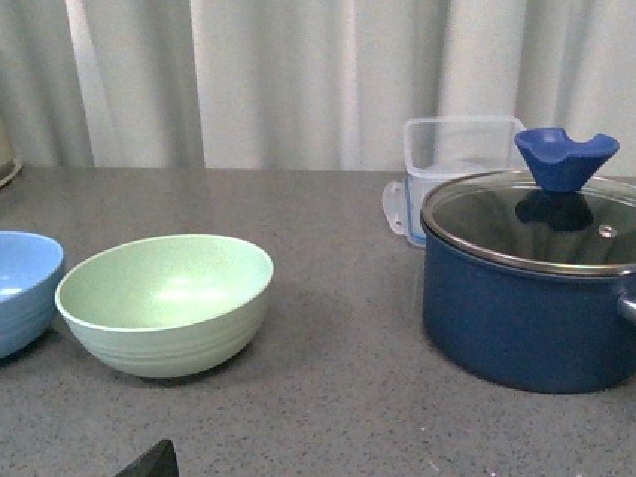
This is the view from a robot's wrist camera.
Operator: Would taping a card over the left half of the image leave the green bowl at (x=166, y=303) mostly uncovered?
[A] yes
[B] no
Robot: B
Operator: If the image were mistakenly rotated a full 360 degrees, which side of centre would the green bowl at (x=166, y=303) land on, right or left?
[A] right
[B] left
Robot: B
